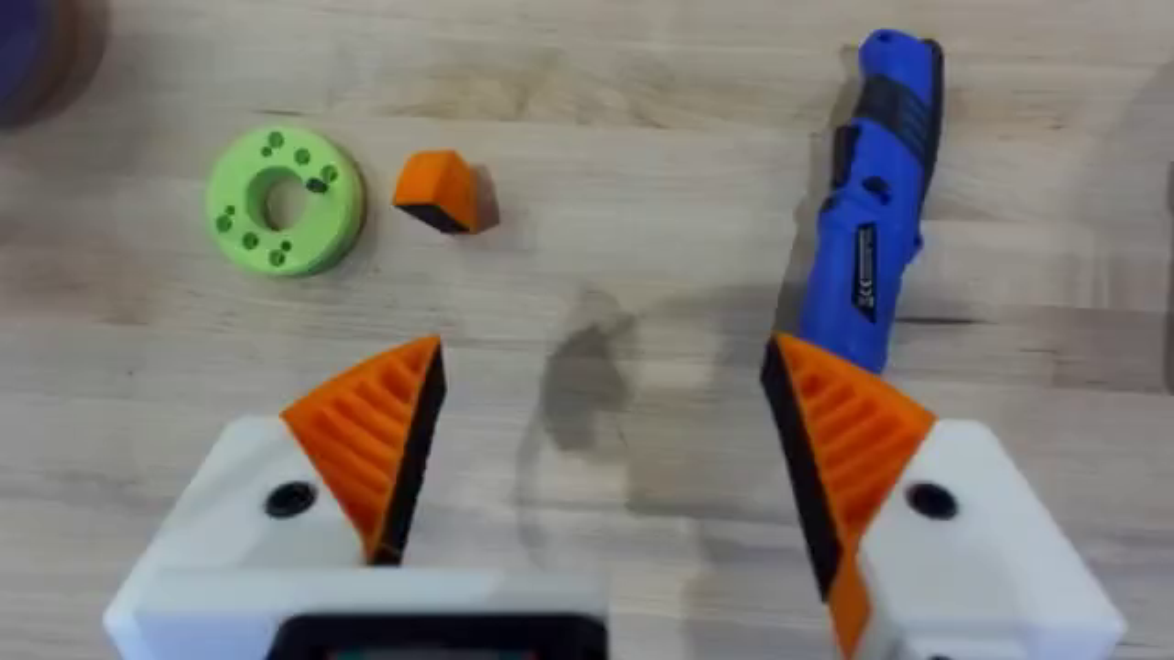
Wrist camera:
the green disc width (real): 9.0 cm
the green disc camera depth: 39.0 cm
